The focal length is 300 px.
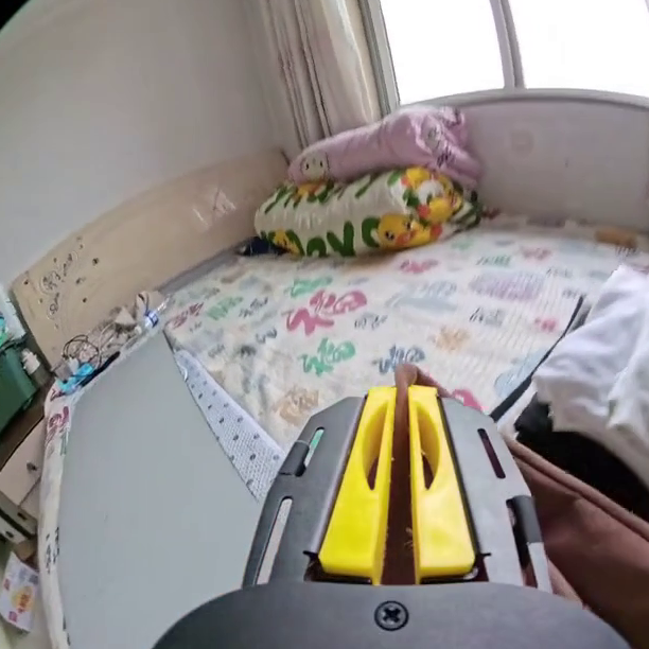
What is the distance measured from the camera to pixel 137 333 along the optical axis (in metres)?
1.470

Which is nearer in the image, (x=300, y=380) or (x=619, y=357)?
(x=619, y=357)

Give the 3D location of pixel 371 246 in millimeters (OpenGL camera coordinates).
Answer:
(187, 330, -1234)

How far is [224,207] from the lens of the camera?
2265 mm

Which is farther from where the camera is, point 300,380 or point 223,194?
point 223,194

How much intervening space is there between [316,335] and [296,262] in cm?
80.4

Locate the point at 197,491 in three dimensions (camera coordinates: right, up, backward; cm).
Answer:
(-24.2, -27.9, -46.1)

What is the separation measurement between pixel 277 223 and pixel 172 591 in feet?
5.453

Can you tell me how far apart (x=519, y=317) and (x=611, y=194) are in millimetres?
1126

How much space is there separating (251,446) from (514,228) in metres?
1.378

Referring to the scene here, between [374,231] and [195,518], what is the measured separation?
1113 mm

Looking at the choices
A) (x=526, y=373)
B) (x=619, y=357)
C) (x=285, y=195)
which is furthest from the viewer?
(x=285, y=195)

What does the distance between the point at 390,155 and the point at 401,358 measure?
40.14 inches

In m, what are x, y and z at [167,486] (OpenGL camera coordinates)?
(-0.328, -0.292, -0.498)

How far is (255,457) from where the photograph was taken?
490mm

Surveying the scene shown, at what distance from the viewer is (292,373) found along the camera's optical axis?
2.216 ft

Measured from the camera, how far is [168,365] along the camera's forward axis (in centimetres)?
97.7

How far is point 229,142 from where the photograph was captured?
7.213 ft

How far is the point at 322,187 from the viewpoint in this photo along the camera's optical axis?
1.548 meters

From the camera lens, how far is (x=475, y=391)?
0.453 m

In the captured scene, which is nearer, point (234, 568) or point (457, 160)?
point (234, 568)

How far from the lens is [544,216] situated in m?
1.235

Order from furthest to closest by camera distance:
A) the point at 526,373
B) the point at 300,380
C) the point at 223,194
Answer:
the point at 223,194
the point at 300,380
the point at 526,373
